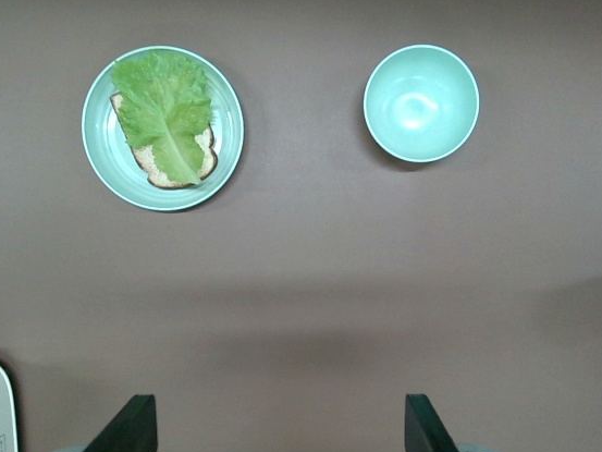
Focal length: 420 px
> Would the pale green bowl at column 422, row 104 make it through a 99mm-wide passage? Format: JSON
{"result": false}
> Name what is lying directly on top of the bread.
A lettuce leaf.
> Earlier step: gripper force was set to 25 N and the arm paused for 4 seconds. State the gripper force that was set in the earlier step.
The gripper force was set to 25 N.
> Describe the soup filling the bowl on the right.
There is no soup in the bowl on the right; it is empty.
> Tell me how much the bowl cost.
Can't tell from the photo.
